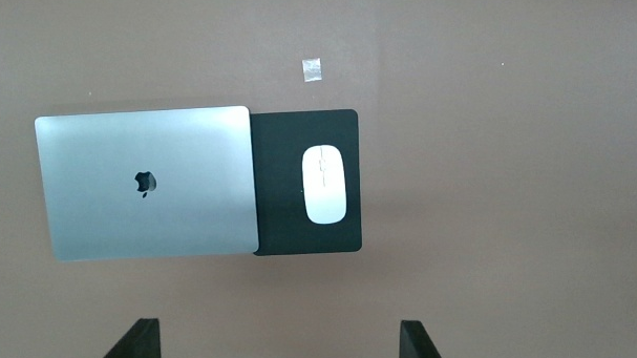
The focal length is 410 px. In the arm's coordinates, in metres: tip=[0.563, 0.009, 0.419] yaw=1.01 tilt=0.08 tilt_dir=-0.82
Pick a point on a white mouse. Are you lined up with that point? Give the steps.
White mouse: at (322, 161)
Where the gripper would land: (305, 171)
Error right in the picture ≈ 0.026 m
Error up in the picture ≈ 0.014 m
Picture right, in the arm's axes = (cos(yaw), sin(yaw)) = (cos(1.01), sin(1.01)) = (0.532, 0.847)
Picture up, in the arm's axes = (-sin(yaw), cos(yaw)) = (-0.847, 0.532)
Move = error right · picture right + error up · picture up = 0.026 · (0.532, 0.847) + 0.014 · (-0.847, 0.532) = (0.002, 0.029) m
New position = tip + move = (0.563, 0.009) + (0.002, 0.029) = (0.565, 0.038) m
Distance to move = √(0.002² + 0.029²) = 0.029 m
Lined up (within 0.02 m)? 0.029 ≥ 0.02, so no
